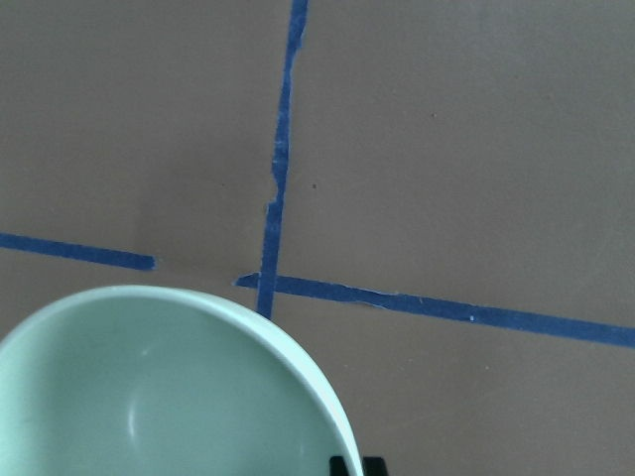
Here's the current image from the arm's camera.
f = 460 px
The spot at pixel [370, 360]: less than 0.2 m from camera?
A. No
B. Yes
A. No
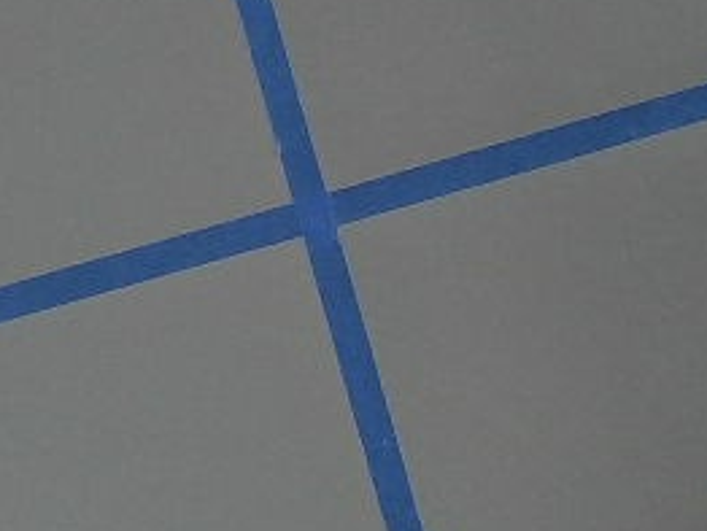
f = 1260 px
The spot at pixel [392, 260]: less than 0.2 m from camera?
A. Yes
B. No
B. No
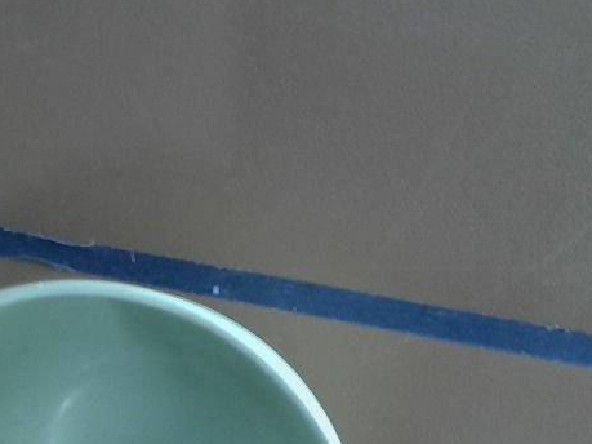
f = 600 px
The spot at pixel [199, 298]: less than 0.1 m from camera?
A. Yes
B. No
B. No
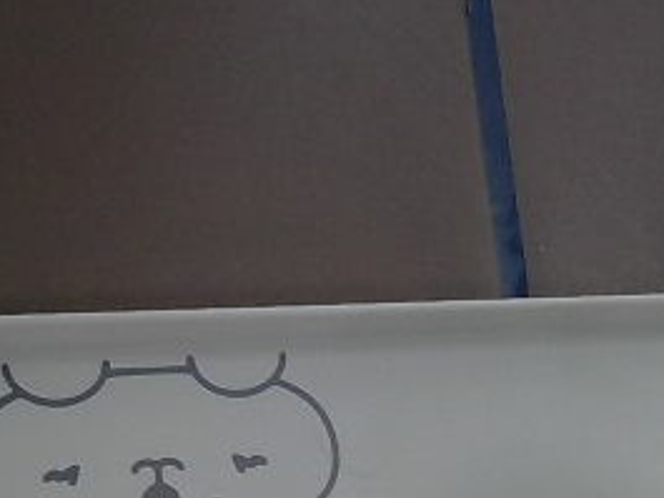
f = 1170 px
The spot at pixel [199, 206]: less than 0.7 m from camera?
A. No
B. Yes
B. Yes
